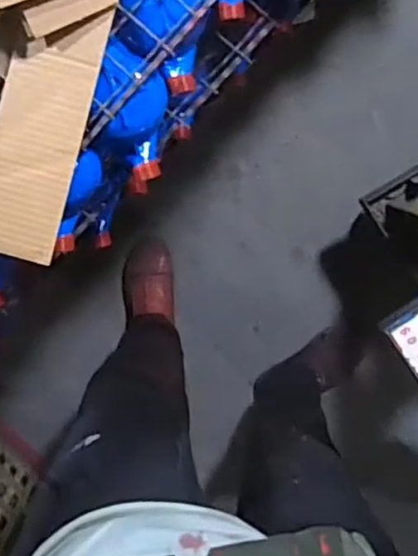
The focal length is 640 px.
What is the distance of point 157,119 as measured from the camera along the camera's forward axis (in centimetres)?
55.9

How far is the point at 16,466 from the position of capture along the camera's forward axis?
118.7 centimetres

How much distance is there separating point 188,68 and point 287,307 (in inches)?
31.28

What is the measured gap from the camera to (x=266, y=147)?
3.995 feet

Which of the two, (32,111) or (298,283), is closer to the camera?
(32,111)

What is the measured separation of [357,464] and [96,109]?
95.6 centimetres

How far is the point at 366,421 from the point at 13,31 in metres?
0.983

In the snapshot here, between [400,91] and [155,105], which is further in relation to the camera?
[400,91]

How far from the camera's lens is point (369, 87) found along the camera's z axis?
3.939 ft

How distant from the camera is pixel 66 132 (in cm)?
50.9

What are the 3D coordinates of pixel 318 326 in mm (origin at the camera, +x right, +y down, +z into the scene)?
(207, 85, 1291)

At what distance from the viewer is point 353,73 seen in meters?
1.190

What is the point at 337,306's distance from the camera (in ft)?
4.186

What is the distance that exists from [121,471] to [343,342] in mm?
735

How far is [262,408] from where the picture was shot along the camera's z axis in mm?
1309

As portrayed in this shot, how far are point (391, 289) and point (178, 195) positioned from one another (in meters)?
0.411

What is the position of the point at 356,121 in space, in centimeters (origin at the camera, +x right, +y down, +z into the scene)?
(27.4, -30.1, 121.5)

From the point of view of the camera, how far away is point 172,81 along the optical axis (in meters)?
0.543

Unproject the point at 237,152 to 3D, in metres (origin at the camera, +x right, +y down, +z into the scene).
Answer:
(0.052, -0.243, 1.215)

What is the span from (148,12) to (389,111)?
0.809 meters
